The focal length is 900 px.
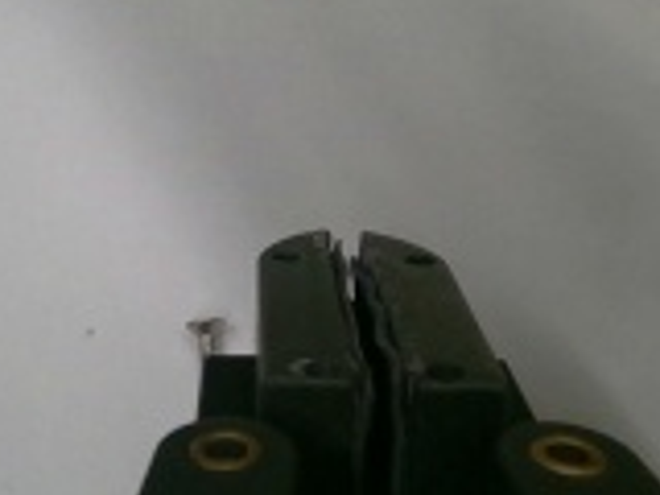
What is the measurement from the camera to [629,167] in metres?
0.170

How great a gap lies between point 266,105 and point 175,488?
0.119m

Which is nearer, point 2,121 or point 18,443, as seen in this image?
point 18,443

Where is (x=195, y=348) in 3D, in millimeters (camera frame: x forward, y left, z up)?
(160, 24, -18)

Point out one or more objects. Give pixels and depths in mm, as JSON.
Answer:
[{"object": "screw", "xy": [208, 327], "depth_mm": 161}]

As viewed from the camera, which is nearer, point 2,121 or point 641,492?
point 641,492

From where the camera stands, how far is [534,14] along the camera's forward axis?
0.180m

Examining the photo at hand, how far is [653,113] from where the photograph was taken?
6.81 inches

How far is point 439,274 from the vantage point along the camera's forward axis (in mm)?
96

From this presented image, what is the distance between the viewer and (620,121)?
17.3 cm

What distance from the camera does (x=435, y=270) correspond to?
0.319 ft

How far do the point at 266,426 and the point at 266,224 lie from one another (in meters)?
0.095

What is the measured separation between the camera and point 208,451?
0.237ft

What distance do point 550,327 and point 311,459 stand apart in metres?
0.093

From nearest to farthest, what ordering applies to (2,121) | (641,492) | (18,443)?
(641,492)
(18,443)
(2,121)

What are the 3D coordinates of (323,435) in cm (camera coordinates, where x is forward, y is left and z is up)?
(7.7, 0.1, -1.6)

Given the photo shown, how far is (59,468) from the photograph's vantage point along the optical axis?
0.505 ft

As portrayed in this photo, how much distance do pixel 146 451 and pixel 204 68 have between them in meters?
0.076
